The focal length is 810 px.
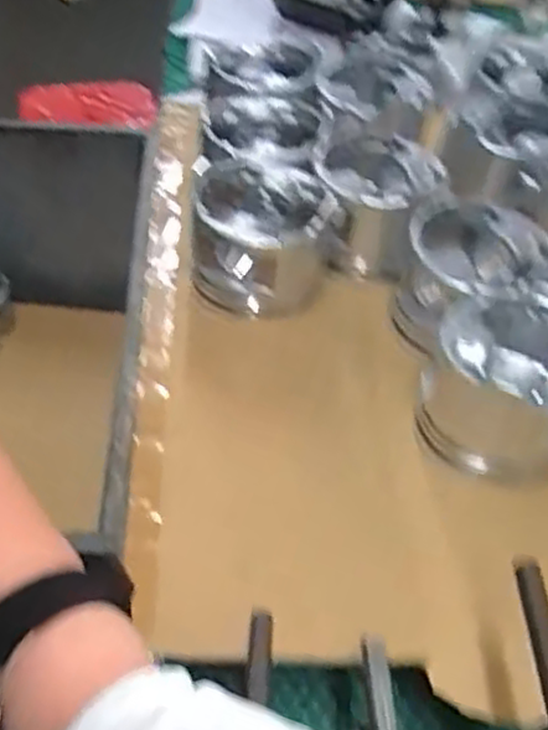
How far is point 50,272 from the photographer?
135.7cm

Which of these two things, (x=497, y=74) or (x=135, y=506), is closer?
(x=135, y=506)

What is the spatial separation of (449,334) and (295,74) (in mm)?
370

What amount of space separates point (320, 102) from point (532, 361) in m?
0.311

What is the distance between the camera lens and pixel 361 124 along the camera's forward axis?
72.5 cm

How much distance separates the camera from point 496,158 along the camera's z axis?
728 mm

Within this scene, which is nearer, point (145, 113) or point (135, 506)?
point (135, 506)

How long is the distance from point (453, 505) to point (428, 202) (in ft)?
0.775

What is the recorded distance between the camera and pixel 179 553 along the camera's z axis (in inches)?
19.83

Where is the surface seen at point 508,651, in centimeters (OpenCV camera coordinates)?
(12.7, 15.5, 43.3)

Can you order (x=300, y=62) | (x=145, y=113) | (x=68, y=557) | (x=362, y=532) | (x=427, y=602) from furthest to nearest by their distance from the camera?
(x=145, y=113) → (x=300, y=62) → (x=362, y=532) → (x=427, y=602) → (x=68, y=557)

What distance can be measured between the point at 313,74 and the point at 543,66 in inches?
10.48

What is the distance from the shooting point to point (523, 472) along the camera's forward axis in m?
0.527

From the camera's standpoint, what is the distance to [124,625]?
0.307 meters

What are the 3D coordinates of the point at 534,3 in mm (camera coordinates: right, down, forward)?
(414, -574, 1400)

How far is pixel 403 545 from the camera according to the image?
51.0cm

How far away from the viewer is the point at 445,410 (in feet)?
1.735

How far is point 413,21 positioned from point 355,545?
838 mm

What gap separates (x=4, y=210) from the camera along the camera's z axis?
1.314m

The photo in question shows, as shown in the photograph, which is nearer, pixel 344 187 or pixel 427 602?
pixel 427 602

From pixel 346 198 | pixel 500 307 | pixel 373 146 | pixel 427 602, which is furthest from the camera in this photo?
pixel 373 146

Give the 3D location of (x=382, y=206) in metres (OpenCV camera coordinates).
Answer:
(0.080, -0.118, 0.633)

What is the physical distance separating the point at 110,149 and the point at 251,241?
70.5cm
